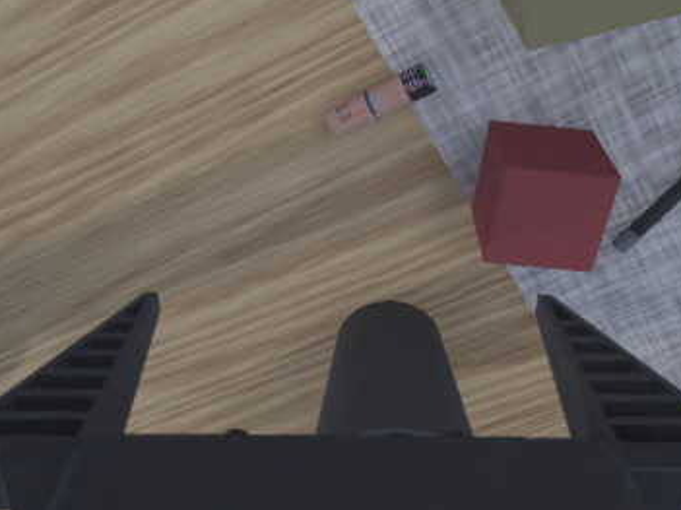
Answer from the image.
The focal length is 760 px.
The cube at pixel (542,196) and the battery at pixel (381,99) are 81 millimeters apart.
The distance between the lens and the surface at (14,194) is 384 millimeters.
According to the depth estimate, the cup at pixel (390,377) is 355 millimeters from the camera.
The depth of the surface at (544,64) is 338 millimeters.
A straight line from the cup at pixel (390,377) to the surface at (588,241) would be 108 millimeters long.
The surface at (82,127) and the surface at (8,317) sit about 132 millimeters from each other.
